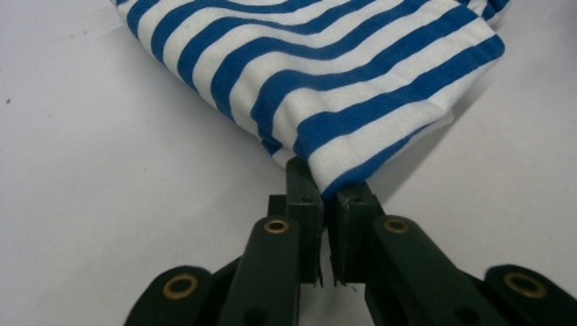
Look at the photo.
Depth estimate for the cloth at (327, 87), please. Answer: 3.9 inches
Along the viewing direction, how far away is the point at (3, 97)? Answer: 5.2 inches
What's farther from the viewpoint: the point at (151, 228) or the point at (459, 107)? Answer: the point at (459, 107)
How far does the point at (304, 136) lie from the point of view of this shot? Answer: 3.4 inches
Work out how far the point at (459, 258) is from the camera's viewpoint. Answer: 4.2 inches
